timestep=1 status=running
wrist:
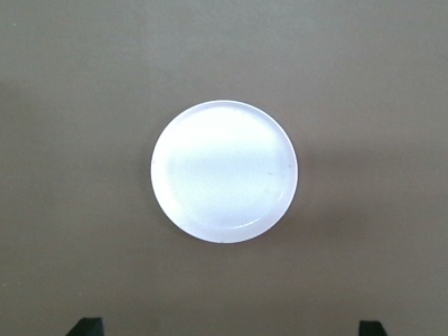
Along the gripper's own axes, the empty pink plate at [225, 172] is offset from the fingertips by 0.04 m left, 0.01 m up and 0.40 m forward.
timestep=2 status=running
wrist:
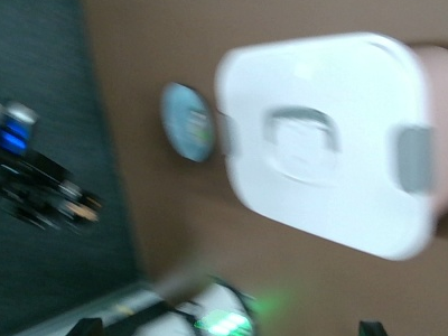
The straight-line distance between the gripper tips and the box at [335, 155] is 0.34 m.
